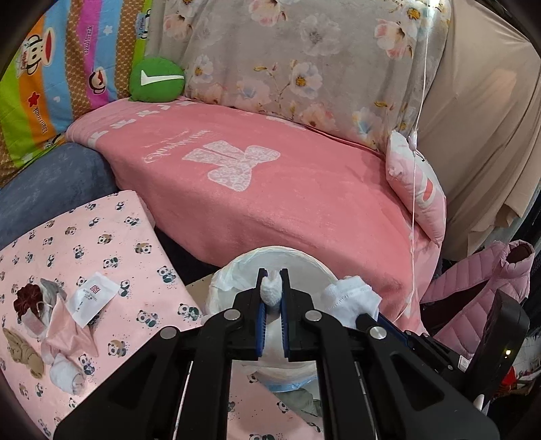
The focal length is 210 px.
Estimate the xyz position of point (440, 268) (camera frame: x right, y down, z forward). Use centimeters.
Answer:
(88.3, 25.2, 83.4)

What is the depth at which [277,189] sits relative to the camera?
1.661 ft

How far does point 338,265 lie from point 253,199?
0.235m

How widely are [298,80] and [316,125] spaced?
23.6 cm

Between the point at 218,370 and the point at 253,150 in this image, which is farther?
the point at 253,150

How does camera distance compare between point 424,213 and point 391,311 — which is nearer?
point 391,311

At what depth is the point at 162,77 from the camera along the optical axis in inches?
32.79

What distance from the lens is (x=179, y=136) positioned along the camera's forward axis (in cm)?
60.6

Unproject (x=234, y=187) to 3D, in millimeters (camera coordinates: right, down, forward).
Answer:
(-94, -78, 467)

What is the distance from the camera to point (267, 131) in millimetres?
774

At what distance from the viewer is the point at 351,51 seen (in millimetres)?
605

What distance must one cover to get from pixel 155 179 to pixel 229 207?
23.2cm

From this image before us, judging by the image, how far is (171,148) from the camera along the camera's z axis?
0.537 m

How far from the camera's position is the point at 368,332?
64 millimetres

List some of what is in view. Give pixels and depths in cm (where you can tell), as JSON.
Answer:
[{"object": "pink panda sheet", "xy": [100, 243], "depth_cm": 30.9}, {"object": "pink blanket", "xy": [270, 190], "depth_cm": 49.4}, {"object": "long white sock", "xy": [272, 294], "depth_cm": 9.7}, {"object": "paper packet", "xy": [91, 297]}, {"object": "beige sock", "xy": [21, 351]}, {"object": "pink jacket", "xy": [480, 294]}]

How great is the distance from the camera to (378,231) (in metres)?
0.482

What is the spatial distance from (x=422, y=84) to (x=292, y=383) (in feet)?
3.443

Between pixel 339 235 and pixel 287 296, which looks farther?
pixel 339 235
